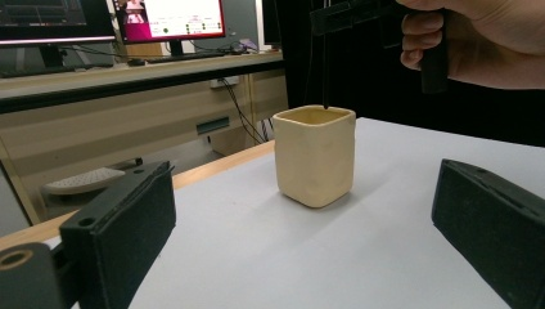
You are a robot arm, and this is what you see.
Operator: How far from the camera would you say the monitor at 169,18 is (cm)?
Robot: 157.8
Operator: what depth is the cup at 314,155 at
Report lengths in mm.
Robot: 307
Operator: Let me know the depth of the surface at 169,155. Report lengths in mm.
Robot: 2232
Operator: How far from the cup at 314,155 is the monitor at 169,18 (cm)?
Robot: 161.7
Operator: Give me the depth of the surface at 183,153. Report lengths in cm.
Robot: 225.2
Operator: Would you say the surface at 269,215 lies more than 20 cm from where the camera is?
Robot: Yep.
